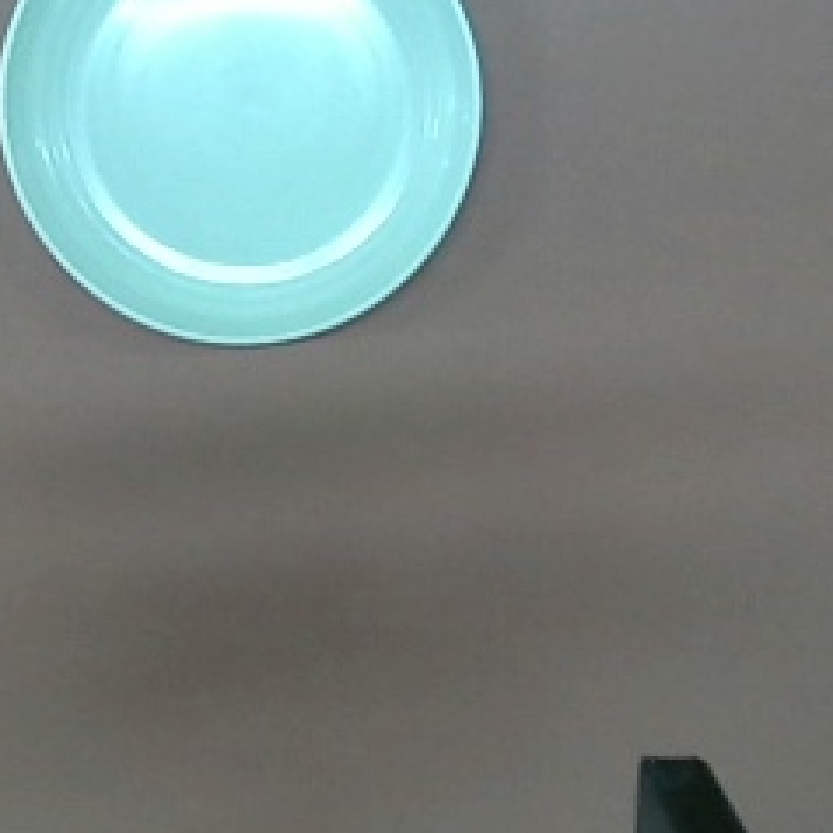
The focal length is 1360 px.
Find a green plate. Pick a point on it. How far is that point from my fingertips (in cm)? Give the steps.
Where the fingertips would meet: at (240, 787), depth ≈ 16.4 cm
Green plate: at (239, 57), depth ≈ 57.1 cm
Forward = object depth − fingertip depth = 57.1 − 16.4 = 40.7 cm
Right of the fingertips ≈ -2.6 cm
Down from the fingertips ≈ -15.3 cm
Straight-line distance = √(forward² + right² + down²) = √(40.7² + (-2.6)² + (-15.3)²) = 43.6 cm
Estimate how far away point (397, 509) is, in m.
0.601
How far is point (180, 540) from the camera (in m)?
0.603
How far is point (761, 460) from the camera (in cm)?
59.8
